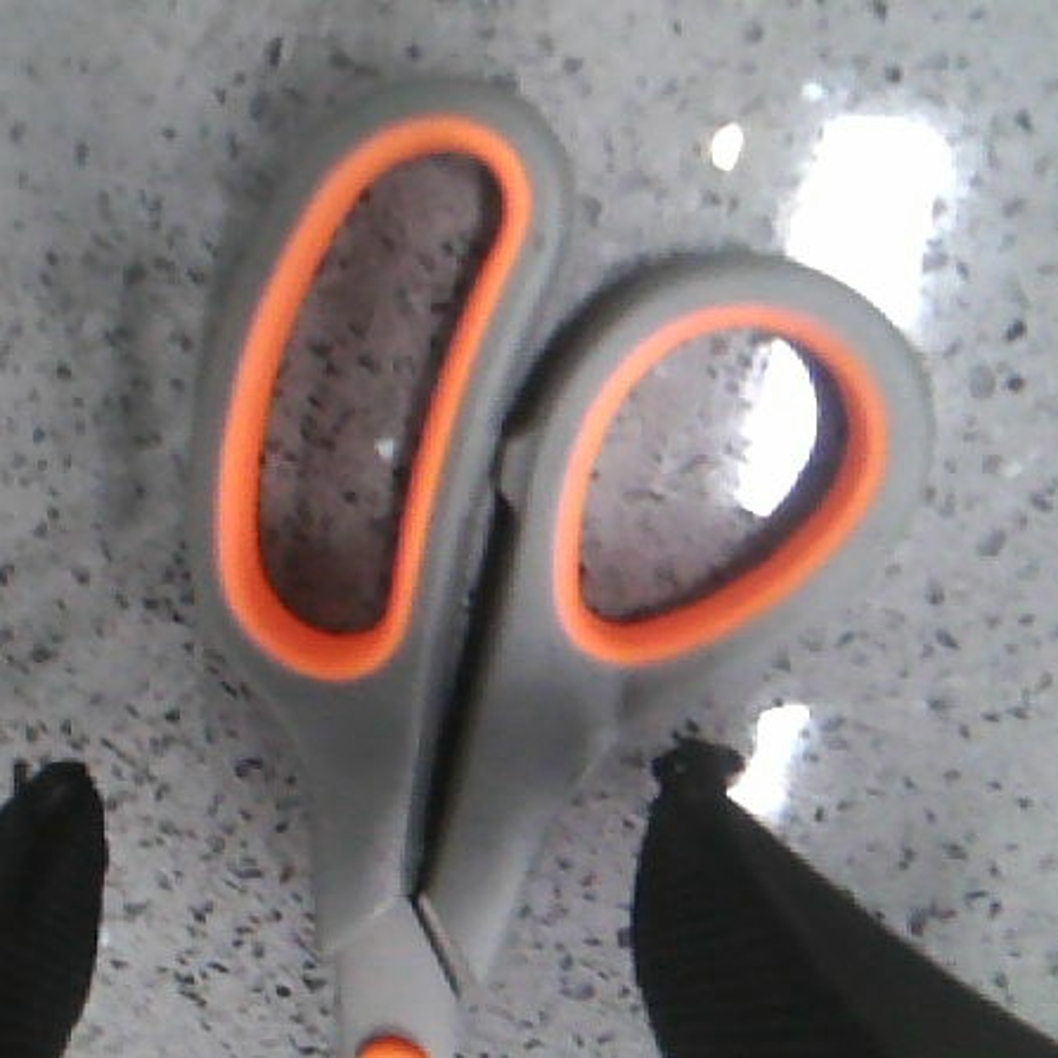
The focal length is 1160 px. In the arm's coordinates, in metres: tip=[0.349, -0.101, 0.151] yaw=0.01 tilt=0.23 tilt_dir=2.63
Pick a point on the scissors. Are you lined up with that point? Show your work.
Scissors: pixel (486, 685)
Where the gripper would land: (410, 745)
Error right in the image ~ 0.008 m
Error up in the image ~ 0.008 m
Image right, in the arm's axes = (cos(yaw), sin(yaw)) = (cos(0.01), sin(0.01)) = (1.000, 0.010)
Image up, in the arm's axes = (-sin(yaw), cos(yaw)) = (-0.010, 1.000)
Move = error right * image right + error up * image up = 0.008 * (1.000, 0.010) + 0.008 * (-0.010, 1.000) = (0.008, 0.008) m
New position = tip + move = (0.349, -0.101) + (0.008, 0.008) = (0.357, -0.093) m
Distance to move = sqrt(0.008**2 + 0.008**2) = 0.011 m
Lined up (within 0.02 m)? 0.011 < 0.02, so yes
